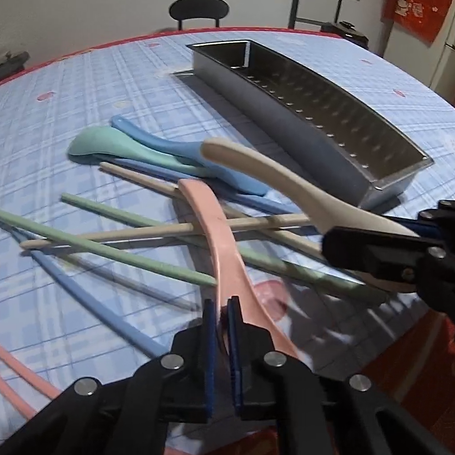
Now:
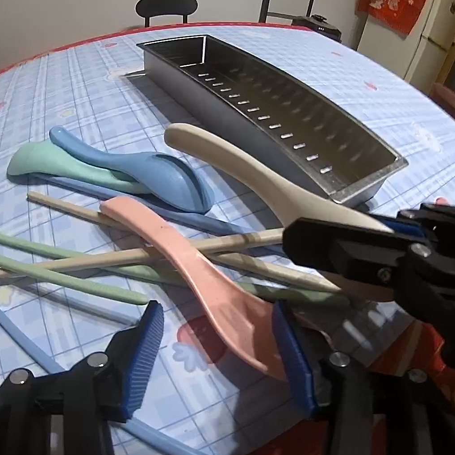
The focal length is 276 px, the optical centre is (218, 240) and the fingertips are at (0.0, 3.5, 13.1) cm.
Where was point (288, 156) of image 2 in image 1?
[337, 151]
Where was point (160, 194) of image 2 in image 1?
[224, 179]
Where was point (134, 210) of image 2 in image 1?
[199, 194]
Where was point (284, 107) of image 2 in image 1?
[324, 110]
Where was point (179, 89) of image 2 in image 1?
[232, 88]
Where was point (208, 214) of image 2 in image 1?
[266, 197]
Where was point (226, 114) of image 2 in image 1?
[278, 113]
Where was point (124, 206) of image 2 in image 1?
[191, 188]
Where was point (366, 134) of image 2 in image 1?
[397, 136]
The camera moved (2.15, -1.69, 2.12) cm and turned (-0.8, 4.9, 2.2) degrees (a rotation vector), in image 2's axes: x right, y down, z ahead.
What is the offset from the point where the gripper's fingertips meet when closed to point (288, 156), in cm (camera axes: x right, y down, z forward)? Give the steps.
In image 1: (337, 151)
Lens distortion: too large to triangulate
Estimated depth ~ 14.3 cm
Right of the camera ~ 3.8 cm
Down from the camera ~ -4.6 cm
From the fingertips = (right, down, depth) - fingertips = (3.8, -4.6, 14.3) - (0.0, 3.5, 13.1) = (3.8, -8.1, 1.2) cm
If I closed now, would that point be between the fingertips? no
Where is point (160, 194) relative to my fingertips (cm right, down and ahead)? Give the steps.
In image 1: (224, 179)
Lens distortion: small
With the camera's turn undone = (224, 179) rotated by (0.8, -4.9, -2.2) degrees = (198, 175)
Disparity in x = 198 - 160 = 38 px
Pixels from centre = 198 - 218 = -20 px
Depth = (focal length * move right - pixels from centre * move ahead) / disparity = (276 * 2.15 - (-20) * 2.12) / 38 = (593.4 - (-42.4)) / 38 = 635.8 / 38 = 16.7 cm
Right of the camera = (x - centre x) * depth / focal length = (160 - 218) * 16.7 / 276 = -3.5 cm
Down from the camera = (y - centre y) * depth / focal length = (194 - 240) * 16.7 / 276 = -2.8 cm
From the fingertips = (right, down, depth) - fingertips = (-3.5, -2.8, 16.7) - (0.0, 3.5, 13.1) = (-3.5, -6.3, 3.6) cm
If I closed now, would that point be between the fingertips? no
